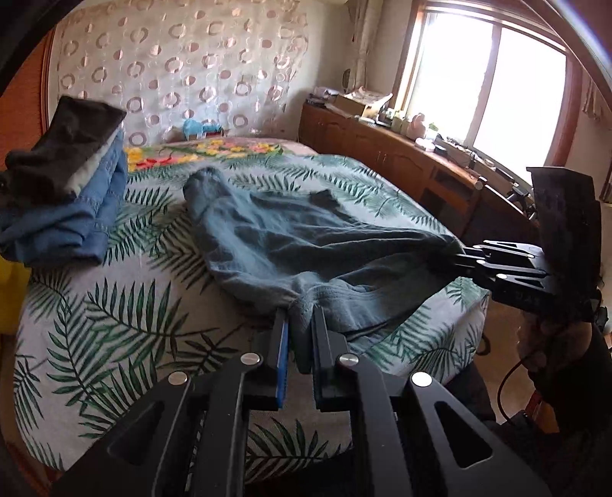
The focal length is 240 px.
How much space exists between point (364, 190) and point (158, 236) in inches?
15.06

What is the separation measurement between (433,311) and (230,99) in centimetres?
223.7

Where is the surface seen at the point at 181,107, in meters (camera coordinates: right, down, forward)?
(-1.023, -1.297, 1.555)

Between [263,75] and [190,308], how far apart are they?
2.263m

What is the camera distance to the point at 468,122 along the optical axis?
50.05 inches

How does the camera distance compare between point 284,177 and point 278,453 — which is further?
point 284,177

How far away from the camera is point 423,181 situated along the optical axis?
4.358 ft

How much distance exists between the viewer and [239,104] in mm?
1790

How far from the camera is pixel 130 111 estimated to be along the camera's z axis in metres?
1.299

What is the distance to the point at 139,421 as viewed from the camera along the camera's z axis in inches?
1.66

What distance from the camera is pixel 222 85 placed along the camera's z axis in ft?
5.239

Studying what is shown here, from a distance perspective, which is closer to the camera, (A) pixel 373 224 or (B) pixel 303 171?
(A) pixel 373 224

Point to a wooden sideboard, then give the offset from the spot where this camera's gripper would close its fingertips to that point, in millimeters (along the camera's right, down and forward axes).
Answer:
(402, 164), offset (702, -677, 1301)

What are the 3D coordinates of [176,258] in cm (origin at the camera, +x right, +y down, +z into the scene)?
(-13.5, 0.1, 23.7)

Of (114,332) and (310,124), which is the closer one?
(114,332)

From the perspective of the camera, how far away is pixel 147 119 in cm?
144.9

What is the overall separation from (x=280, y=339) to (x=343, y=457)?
0.496 feet

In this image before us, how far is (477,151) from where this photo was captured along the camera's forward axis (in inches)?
50.97
